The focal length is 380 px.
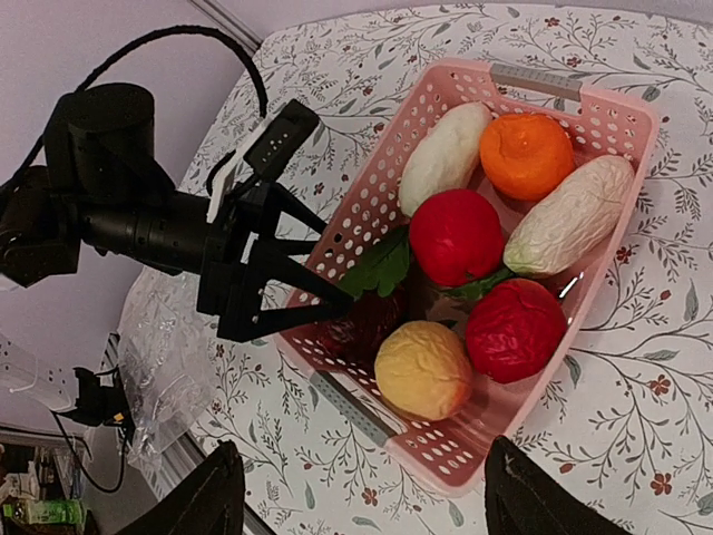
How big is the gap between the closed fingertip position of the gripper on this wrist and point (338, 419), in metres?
0.277

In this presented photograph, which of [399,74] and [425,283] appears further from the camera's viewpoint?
[399,74]

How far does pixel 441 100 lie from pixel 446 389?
0.817 feet

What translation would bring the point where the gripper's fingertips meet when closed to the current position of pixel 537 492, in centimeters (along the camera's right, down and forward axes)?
(3.6, -0.6, -3.1)

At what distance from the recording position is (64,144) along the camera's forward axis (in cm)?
16.7

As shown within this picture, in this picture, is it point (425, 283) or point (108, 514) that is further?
point (108, 514)

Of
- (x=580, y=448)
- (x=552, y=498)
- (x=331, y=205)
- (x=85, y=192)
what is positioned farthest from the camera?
(x=331, y=205)

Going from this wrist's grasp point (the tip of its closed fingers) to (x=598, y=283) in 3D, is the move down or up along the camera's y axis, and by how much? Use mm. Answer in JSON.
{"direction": "up", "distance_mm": 41}

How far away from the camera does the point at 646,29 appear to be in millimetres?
273

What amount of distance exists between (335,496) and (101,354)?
2.224ft

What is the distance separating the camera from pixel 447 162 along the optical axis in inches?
11.58

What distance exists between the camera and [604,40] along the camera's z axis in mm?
300

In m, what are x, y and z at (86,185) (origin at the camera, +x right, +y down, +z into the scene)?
(-0.167, -0.049, 0.189)

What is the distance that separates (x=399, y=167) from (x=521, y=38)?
9.38 inches

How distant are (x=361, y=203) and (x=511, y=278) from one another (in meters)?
0.139

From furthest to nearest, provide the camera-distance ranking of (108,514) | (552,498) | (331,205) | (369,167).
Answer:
(108,514), (331,205), (369,167), (552,498)

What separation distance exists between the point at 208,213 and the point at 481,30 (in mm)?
394

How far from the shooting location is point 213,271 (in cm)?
22.3

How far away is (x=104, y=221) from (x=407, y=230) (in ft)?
0.765

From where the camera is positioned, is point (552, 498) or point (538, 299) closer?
point (552, 498)

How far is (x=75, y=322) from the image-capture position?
64.6cm

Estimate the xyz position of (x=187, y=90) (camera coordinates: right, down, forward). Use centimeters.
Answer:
(-36.4, -37.2, 69.7)

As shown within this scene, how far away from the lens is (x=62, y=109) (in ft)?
0.546

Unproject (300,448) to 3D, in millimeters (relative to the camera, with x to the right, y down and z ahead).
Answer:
(-61, 192, 365)

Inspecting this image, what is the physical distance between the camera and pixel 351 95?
1.590ft

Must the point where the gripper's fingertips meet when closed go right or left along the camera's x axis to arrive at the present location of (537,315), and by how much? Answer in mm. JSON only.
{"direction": "right", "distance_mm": 112}

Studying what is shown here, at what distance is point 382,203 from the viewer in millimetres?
331
